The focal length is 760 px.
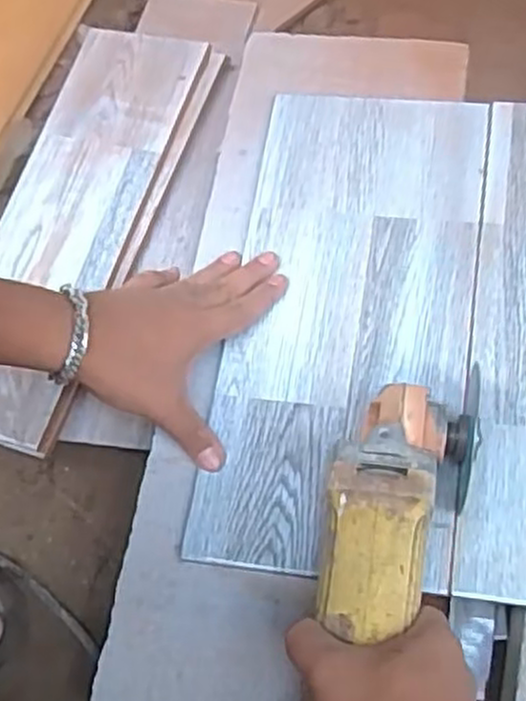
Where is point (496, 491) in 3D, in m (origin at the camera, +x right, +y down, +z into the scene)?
(0.157, 0.095, 0.497)

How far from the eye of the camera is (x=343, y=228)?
0.607 meters

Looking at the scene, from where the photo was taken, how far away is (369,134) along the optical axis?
2.112ft

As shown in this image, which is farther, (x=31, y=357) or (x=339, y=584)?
(x=31, y=357)

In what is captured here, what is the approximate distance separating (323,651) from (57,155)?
0.524 m

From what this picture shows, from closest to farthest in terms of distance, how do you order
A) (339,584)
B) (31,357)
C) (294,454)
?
(339,584) → (31,357) → (294,454)

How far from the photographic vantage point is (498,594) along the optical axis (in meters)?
0.472

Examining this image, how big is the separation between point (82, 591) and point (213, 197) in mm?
335

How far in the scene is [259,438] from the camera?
0.545 m

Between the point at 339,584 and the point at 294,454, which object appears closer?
the point at 339,584

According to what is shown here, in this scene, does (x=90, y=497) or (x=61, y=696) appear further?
(x=90, y=497)

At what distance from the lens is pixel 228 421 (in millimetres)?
554

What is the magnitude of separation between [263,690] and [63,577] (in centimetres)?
21.1

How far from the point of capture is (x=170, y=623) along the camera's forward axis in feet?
1.669

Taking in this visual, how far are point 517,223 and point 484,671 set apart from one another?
33.8cm

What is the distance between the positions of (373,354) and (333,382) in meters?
0.036

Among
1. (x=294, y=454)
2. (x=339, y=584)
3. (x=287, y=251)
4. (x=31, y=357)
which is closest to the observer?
(x=339, y=584)

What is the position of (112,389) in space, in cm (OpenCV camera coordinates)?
(-9.6, 2.7, 50.1)

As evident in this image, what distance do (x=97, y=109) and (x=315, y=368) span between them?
0.347 metres

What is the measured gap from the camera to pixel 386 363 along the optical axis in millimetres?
551

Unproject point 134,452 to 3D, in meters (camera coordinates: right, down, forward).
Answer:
(-0.105, 0.086, 0.641)

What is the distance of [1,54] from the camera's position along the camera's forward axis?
77.1 centimetres

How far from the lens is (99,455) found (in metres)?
0.651
